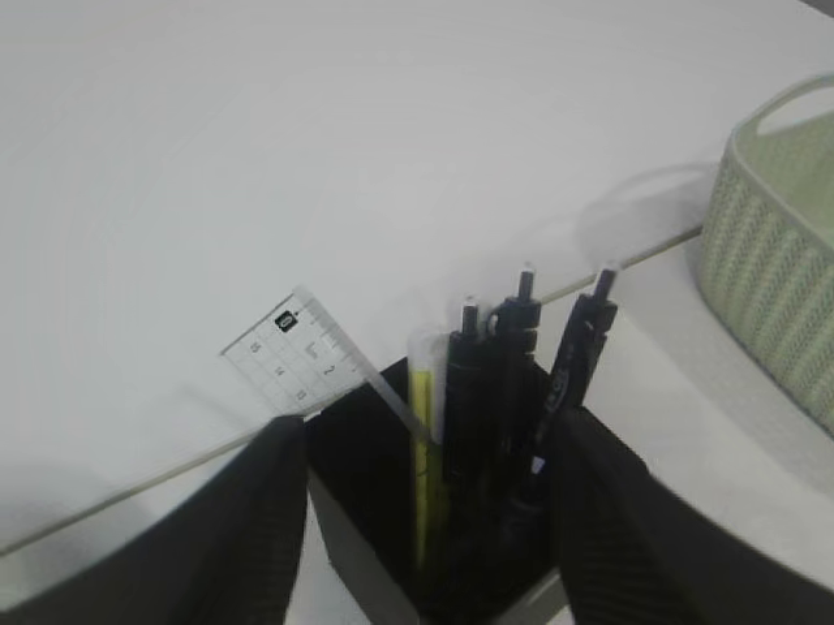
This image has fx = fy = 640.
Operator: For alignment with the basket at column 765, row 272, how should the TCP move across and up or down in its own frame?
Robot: 150 mm to the right; 22 mm down
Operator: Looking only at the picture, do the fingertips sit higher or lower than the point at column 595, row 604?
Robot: higher
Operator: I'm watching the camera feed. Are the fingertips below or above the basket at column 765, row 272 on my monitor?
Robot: below
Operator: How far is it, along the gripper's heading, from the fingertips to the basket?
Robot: 170 mm
